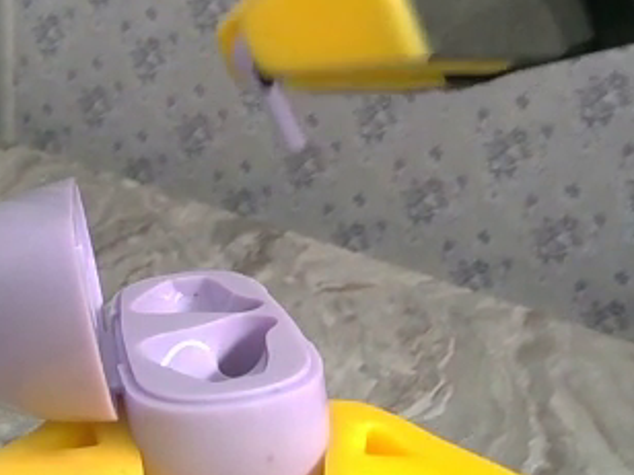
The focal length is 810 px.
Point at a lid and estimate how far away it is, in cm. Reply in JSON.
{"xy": [15, 284], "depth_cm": 7.5}
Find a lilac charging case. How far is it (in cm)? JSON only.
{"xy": [194, 356], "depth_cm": 8.6}
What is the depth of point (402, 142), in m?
0.721
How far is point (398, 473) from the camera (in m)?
0.072
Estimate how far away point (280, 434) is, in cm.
7.4
